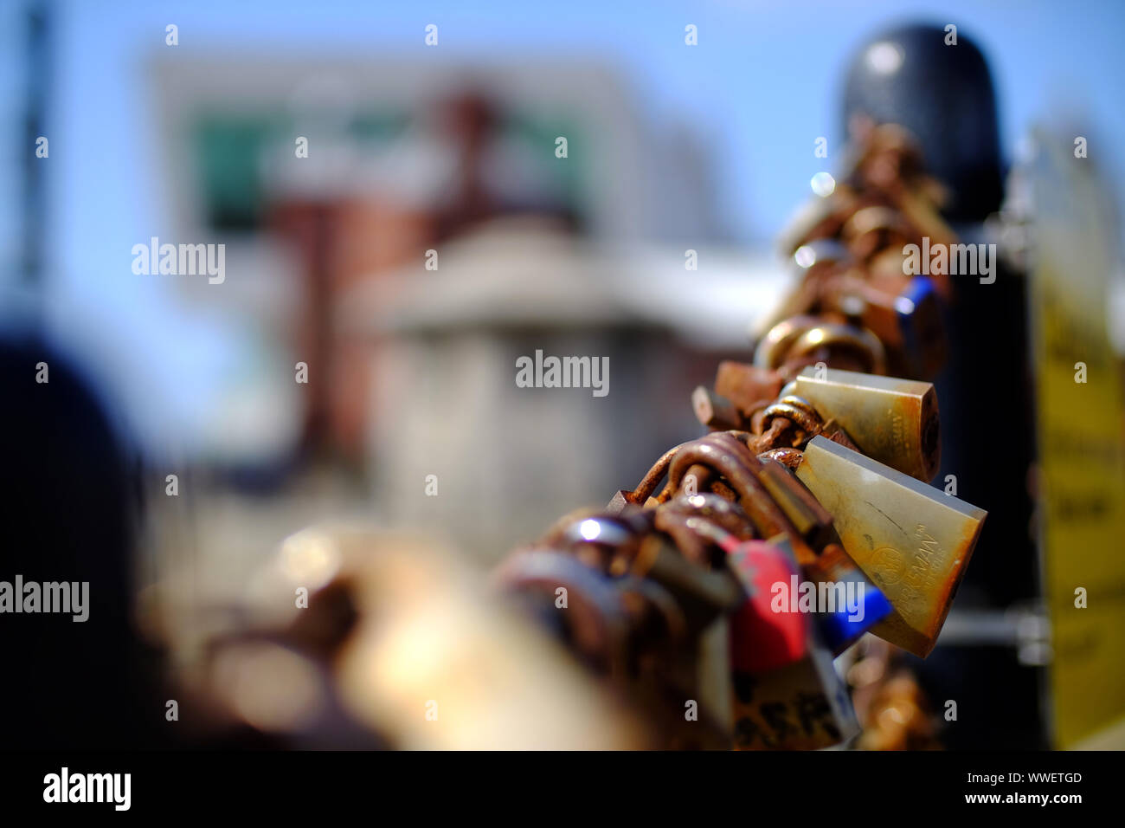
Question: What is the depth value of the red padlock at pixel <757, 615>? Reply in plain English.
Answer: Along the camera's viewing axis, the red padlock at pixel <757, 615> is 30.5 cm out.

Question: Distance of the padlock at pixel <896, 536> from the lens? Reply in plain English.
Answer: The scene depth at the padlock at pixel <896, 536> is 35.6 cm.

